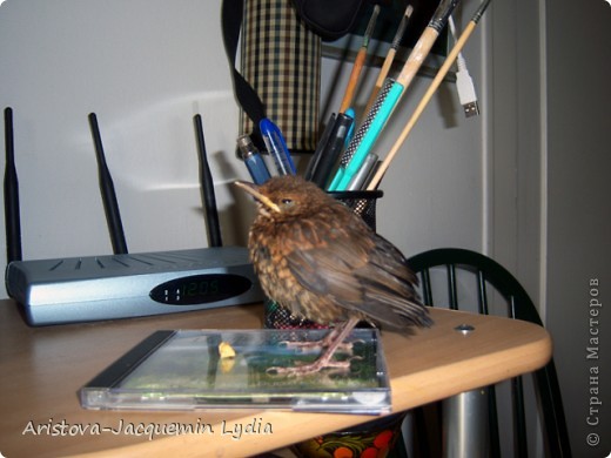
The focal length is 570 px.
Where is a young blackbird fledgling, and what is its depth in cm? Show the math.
Pixel: (328, 264)
Edges: (236, 182), (403, 330)
Size in the image = √((403 - 236)² + (330 - 182)²) = 223 px
True size ≈ 12.6 cm
Depth = focal length × true size / size in the image = 570 × 12.6 / 223 = 32.2 cm
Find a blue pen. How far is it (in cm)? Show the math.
Pixel: (277, 147)
Edges: (263, 119), (290, 174)
Size in the image = √((290 - 263)² + (174 - 119)²) = 61 px
True size ≈ 4.4 cm
Depth = focal length × true size / size in the image = 570 × 4.4 / 61 = 41.1 cm
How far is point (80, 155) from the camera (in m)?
0.50
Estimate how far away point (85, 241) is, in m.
0.50
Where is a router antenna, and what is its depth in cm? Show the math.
Pixel: (11, 194)
Edges: (8, 107), (13, 260)
Size in the image = √((13 - 8)² + (260 - 107)²) = 153 px
True size ≈ 12.2 cm
Depth = focal length × true size / size in the image = 570 × 12.2 / 153 = 45.5 cm
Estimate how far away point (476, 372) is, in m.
0.30
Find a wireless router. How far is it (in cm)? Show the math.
Pixel: (122, 267)
Edges: (7, 253), (256, 281)
Size in the image = √((256 - 7)² + (281 - 253)²) = 251 px
True size ≈ 17.5 cm
Depth = focal length × true size / size in the image = 570 × 17.5 / 251 = 39.7 cm
